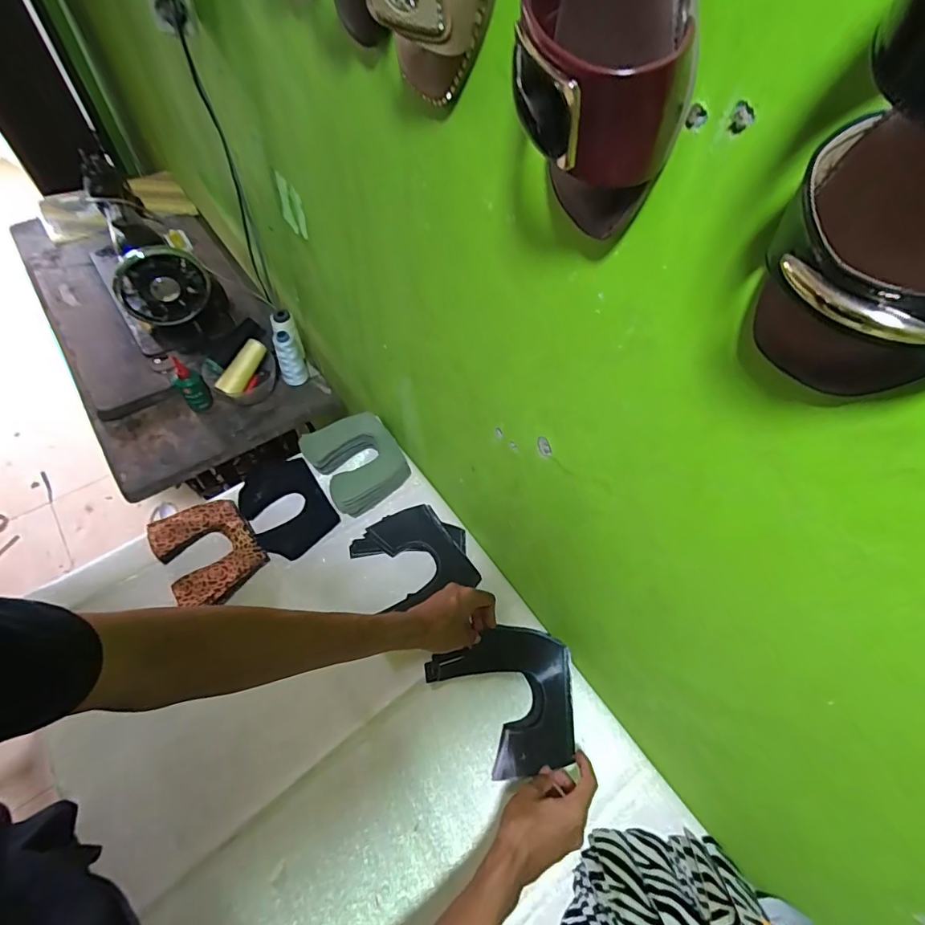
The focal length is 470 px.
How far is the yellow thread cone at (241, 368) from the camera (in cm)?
85.6
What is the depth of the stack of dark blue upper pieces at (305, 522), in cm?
76.7
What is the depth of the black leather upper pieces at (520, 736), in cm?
61.9
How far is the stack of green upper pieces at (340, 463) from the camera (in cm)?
79.6
